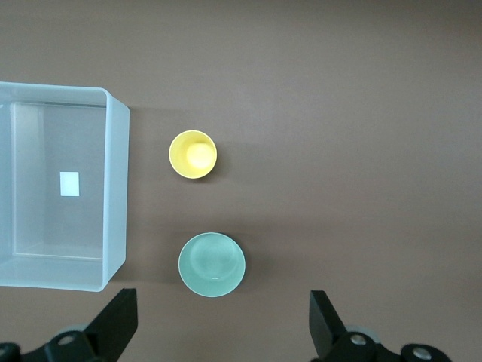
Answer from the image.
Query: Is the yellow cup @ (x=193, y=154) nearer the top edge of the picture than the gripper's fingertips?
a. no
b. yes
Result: b. yes
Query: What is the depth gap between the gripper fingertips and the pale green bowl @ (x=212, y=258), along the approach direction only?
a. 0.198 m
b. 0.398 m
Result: b. 0.398 m
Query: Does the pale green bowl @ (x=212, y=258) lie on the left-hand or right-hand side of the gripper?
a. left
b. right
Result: a. left
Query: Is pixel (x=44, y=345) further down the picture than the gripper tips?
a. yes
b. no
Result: a. yes
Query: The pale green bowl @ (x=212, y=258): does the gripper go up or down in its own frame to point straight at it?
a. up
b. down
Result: b. down
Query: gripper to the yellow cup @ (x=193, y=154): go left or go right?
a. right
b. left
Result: b. left
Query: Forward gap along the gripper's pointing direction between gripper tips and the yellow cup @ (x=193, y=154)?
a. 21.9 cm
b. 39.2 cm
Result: b. 39.2 cm
